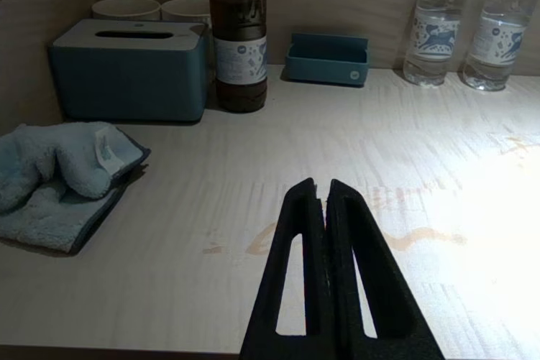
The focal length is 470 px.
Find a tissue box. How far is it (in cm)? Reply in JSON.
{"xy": [129, 67], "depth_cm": 50.0}
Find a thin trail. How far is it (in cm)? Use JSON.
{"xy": [414, 236], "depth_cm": 40.5}
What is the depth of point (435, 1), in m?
0.609
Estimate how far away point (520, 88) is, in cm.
67.9
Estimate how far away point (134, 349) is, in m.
0.306
